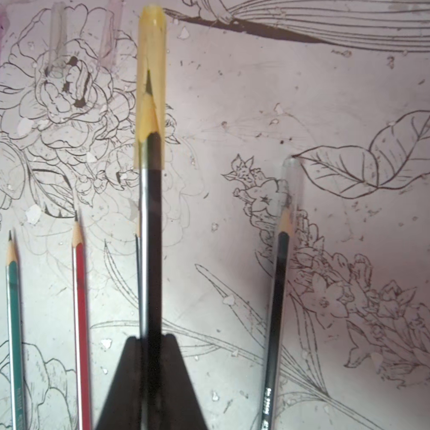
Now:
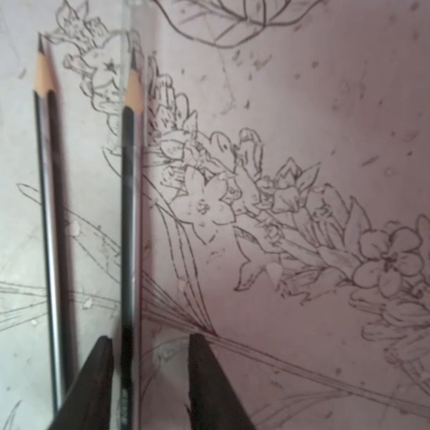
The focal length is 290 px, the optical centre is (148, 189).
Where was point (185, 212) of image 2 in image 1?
[310, 303]
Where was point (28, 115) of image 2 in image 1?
[207, 222]
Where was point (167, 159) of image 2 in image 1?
[300, 265]
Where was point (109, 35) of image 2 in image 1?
[266, 180]
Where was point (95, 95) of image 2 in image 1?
[252, 216]
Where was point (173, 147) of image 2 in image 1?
[305, 258]
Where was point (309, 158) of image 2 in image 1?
[408, 283]
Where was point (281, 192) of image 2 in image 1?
[384, 302]
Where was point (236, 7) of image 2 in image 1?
[357, 173]
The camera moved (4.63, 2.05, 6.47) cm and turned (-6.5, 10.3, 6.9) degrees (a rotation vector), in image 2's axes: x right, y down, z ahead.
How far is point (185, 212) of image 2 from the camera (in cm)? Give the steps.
Match in image 1: (310, 303)
Lens distortion: small, but non-square pixels can throw off triangulation
Depth by eye ≈ 9.8 cm
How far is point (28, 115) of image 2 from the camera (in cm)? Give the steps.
Match in image 1: (207, 222)
Lens distortion: small, but non-square pixels can throw off triangulation
Depth by eye ≈ 10.2 cm
